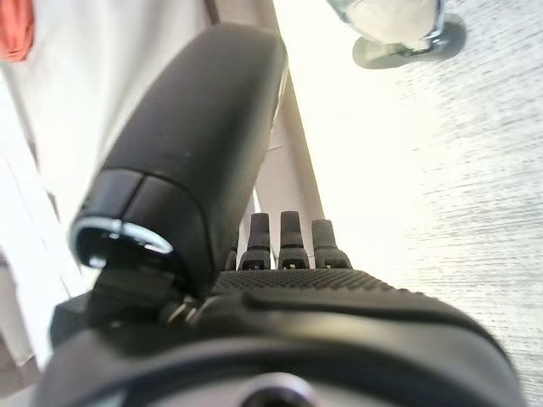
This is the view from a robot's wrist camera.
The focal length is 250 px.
<question>Give the depth of pixel 330,181 relative to the camera. Answer in m. Just the number.</question>
<answer>0.724</answer>
<question>Work out how much farther pixel 387,147 lies from the camera than pixel 220,14 does. Answer in m. Just the number.</question>
<answer>0.133</answer>
<question>Give the depth of pixel 96,143 relative to the camera. Answer in m. Just the number.</question>
<answer>0.475</answer>
